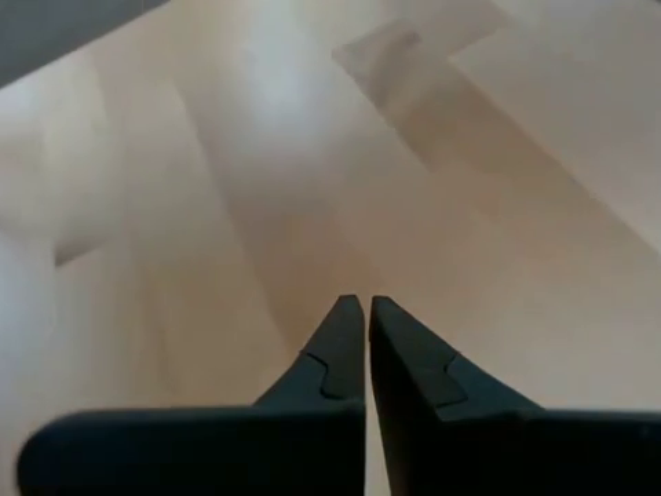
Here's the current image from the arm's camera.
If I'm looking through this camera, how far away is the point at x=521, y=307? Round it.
~17 cm
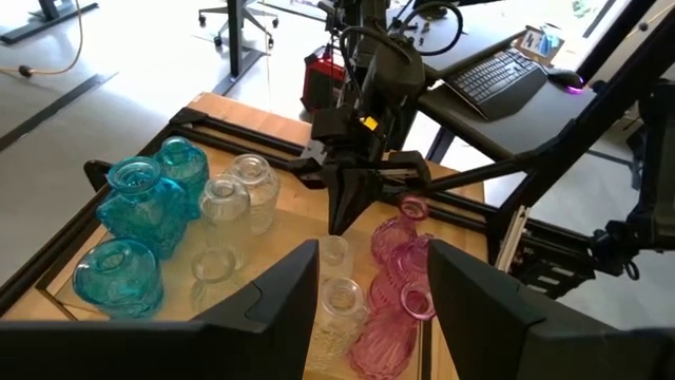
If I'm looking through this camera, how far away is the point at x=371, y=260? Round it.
~46 cm
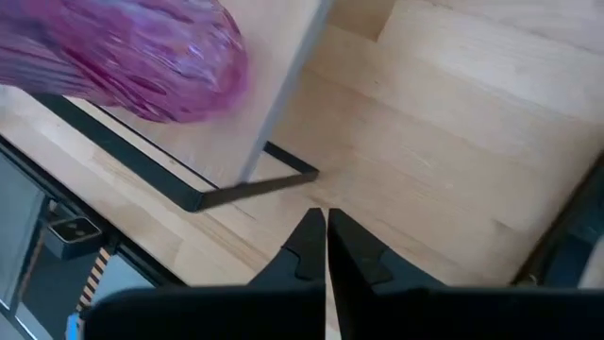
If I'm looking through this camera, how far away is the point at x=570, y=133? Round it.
~23 cm
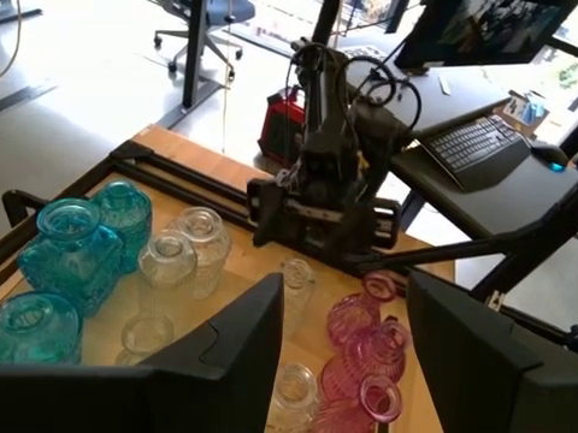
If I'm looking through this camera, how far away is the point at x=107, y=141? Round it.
~200 cm
